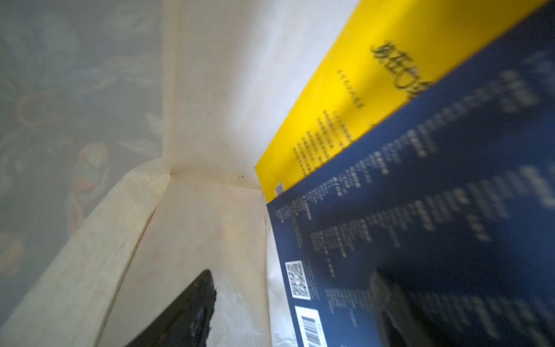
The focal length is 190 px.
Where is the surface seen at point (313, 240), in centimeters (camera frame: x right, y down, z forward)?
(1.8, 4.5, 13.1)

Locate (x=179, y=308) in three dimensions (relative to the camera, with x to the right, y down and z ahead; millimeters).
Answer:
(-42, 51, 76)

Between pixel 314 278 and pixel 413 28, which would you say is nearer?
pixel 413 28

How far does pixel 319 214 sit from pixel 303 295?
5.9 centimetres

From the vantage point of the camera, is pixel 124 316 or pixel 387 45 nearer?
pixel 387 45

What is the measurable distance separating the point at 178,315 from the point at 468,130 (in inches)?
4.77

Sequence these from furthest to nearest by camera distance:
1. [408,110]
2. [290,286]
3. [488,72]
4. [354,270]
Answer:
[290,286] → [354,270] → [408,110] → [488,72]

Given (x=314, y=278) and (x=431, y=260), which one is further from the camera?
(x=314, y=278)

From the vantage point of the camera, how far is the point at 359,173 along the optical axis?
102 mm

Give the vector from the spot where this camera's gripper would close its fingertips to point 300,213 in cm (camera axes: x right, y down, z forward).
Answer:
(1.0, -2.0, 4.9)

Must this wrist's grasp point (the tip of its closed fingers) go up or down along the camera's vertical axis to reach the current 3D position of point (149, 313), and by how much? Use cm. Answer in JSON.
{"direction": "down", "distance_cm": 4.3}

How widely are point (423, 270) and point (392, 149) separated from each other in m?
0.047

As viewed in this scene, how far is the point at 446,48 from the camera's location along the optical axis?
2.84 inches

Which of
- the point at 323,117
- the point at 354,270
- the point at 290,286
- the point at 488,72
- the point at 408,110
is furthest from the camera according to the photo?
the point at 290,286

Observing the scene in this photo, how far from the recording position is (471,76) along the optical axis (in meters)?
0.064

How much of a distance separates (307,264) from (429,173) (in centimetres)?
9.5

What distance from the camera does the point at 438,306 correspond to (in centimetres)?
7.2

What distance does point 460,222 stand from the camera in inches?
2.60

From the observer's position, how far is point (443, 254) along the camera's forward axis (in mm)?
70

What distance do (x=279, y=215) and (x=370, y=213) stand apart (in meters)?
0.089

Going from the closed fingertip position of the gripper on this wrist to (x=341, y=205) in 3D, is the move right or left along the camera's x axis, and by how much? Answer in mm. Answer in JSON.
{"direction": "right", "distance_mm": 31}

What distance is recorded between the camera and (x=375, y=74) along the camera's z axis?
97mm

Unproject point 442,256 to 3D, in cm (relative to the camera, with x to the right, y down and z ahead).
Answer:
(5.7, 3.0, 7.1)

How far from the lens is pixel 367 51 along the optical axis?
0.332ft

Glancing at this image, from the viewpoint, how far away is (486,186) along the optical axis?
2.39 inches

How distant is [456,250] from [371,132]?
0.179 ft

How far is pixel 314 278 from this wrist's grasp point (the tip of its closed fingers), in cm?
4.3
